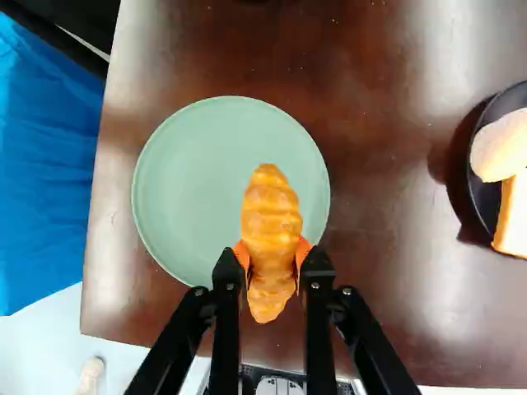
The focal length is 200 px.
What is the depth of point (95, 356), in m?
1.060
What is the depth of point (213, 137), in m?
0.263
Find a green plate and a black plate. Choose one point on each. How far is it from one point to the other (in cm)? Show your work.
Green plate: pixel (196, 164), depth ~ 26.5 cm
Black plate: pixel (486, 193), depth ~ 25.5 cm
Difference across the image ~ 38.9 cm
Depth difference = 26.5 - 25.5 = 1.0 cm
Total distance = sqrt(difference across the image**2 + depth difference**2) = sqrt(38.9**2 + 1.0**2) = 38.9 cm
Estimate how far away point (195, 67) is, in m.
0.269
